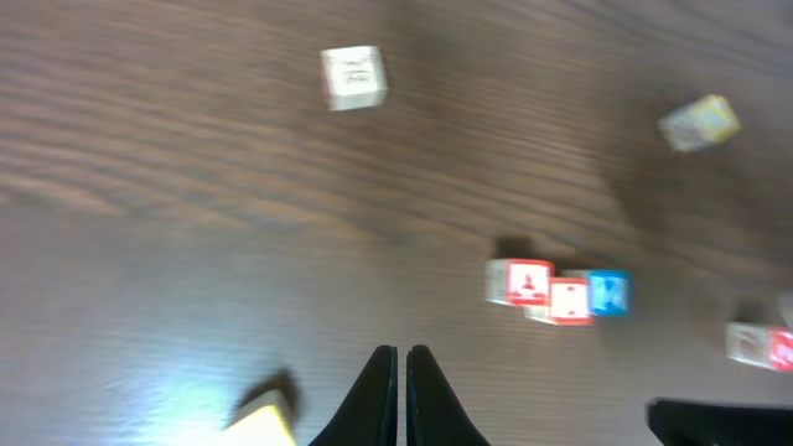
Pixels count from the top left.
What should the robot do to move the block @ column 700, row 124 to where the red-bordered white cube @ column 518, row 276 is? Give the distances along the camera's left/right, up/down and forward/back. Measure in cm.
left: 15.7cm, down: 11.2cm and back: 4.8cm

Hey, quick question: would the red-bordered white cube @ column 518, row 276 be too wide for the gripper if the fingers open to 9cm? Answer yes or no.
no

